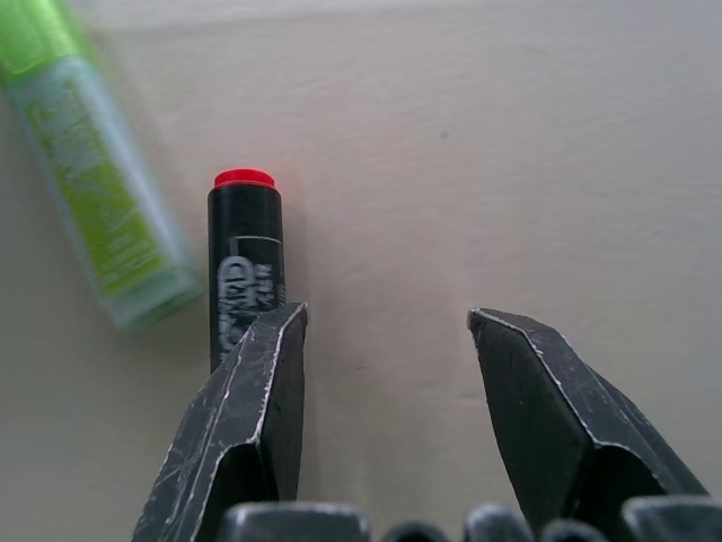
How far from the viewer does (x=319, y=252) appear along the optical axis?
0.13 metres

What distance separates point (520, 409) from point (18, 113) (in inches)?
5.70

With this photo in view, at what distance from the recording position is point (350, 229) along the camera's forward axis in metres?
0.13

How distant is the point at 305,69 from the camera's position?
13.9 cm

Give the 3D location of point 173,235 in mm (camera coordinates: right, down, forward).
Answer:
(-48, -9, 116)

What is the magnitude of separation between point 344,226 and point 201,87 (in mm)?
62

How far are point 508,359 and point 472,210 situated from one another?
0.06 metres

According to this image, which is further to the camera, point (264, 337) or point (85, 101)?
point (85, 101)

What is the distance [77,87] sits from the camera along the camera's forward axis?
4.67 inches

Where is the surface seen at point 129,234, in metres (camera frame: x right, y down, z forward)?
(-0.057, -0.009, 0.112)

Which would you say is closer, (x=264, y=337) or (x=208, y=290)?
(x=264, y=337)

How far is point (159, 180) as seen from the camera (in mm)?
128

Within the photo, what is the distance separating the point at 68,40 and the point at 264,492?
13.2cm

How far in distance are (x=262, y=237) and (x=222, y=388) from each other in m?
0.05

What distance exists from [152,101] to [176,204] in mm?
36

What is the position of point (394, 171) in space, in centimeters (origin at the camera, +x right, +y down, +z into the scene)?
(1.2, -3.0, 13.3)

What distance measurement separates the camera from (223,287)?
0.11 m

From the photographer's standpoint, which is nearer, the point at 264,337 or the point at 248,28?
the point at 264,337

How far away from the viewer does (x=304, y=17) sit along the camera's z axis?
14.2cm

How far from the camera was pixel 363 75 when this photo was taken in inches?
5.48

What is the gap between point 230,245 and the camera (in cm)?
11.0
